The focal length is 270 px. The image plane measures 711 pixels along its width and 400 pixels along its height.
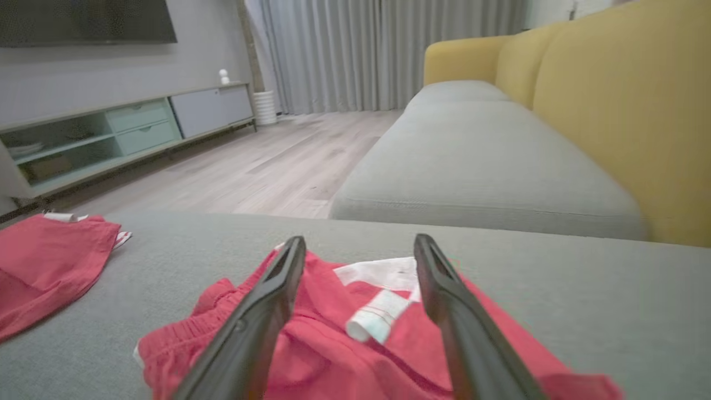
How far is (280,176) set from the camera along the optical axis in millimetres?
1675

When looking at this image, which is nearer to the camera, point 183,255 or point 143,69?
point 183,255

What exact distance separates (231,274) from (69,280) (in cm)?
16.9

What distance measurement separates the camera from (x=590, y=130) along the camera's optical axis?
68.6cm

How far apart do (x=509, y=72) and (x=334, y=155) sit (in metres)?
1.234

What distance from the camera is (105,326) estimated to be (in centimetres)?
23.9

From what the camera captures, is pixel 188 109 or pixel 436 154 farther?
pixel 188 109

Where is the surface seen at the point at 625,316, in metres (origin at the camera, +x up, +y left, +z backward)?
(-0.073, -0.211, -0.205)

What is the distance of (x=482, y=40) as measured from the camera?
7.223ft

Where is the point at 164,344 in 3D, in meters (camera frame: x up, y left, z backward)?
(-0.071, 0.112, -0.157)

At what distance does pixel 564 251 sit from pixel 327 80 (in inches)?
148.91

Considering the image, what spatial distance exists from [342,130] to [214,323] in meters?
2.668

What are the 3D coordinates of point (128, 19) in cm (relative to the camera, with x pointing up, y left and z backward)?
(146.8, 164.4, -187.0)

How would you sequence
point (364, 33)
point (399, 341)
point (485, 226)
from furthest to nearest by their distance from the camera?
1. point (364, 33)
2. point (485, 226)
3. point (399, 341)

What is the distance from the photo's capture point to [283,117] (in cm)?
365.2

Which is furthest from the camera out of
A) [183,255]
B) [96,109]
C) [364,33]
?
[364,33]

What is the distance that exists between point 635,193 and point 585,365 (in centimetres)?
50.3

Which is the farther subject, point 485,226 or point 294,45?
point 294,45

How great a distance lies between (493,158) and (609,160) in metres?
0.267

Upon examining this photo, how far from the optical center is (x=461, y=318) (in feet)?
0.236

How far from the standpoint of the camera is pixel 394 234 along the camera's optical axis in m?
0.336

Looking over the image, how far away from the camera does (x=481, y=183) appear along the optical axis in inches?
19.71

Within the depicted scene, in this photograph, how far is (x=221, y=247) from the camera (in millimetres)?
341
